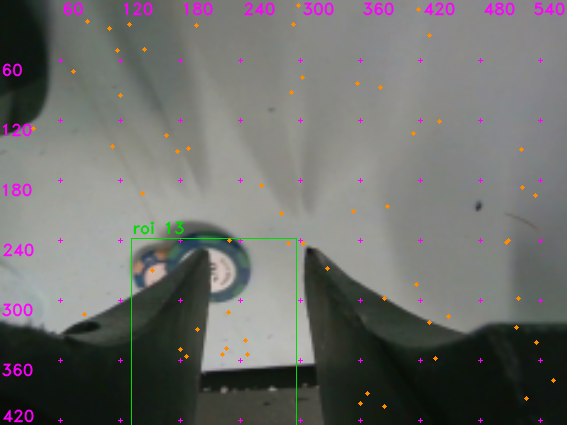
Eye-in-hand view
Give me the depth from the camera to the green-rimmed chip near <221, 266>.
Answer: 177 millimetres.
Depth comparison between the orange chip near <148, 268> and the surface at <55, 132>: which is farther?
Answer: The orange chip near <148, 268>.
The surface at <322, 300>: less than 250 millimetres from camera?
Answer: Yes.
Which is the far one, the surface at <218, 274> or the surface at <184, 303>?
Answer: The surface at <218, 274>.
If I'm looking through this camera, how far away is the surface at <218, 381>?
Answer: 236 millimetres.
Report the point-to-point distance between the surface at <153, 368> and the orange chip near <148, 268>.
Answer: 126 millimetres.
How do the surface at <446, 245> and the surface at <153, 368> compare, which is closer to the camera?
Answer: The surface at <153, 368>.
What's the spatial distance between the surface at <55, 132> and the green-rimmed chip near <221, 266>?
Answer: 90 millimetres.
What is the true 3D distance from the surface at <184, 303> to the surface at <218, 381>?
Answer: 167 millimetres.
